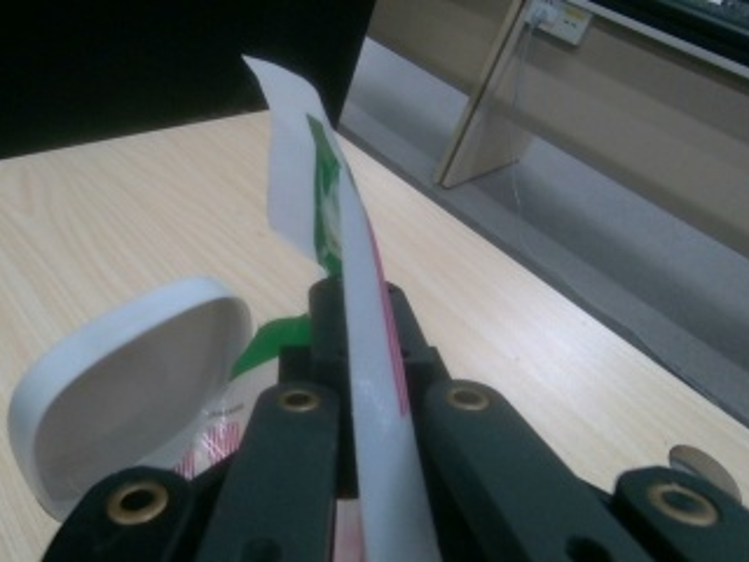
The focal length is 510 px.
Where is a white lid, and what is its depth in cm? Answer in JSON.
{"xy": [125, 392], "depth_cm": 13.8}
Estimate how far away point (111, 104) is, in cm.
88.9
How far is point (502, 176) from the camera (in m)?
2.038
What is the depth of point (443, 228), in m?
0.524
